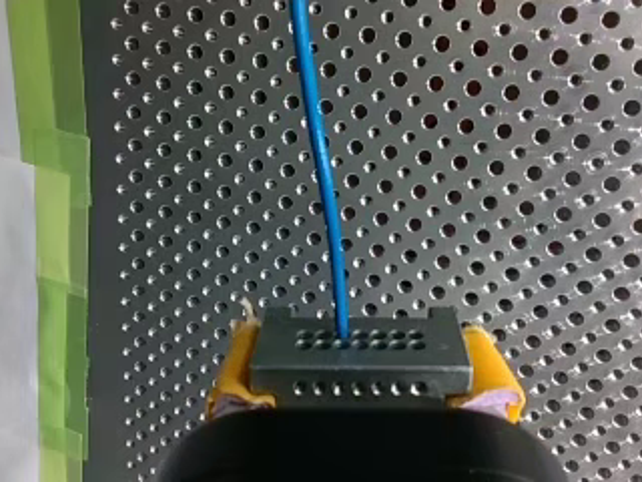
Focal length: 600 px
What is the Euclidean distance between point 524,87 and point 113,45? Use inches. The Euclidean distance from point 524,87 to point 113,45 measures 9.4in.
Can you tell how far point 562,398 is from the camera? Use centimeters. Seen from the camera, point 562,398 lies at a depth of 36.3cm.
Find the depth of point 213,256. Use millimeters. The range from the camera to point 213,256 is 398mm.
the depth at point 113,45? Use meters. Relative to the camera, point 113,45 sits at a depth of 0.372m.
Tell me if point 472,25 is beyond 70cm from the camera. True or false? false
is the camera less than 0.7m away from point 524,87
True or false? true
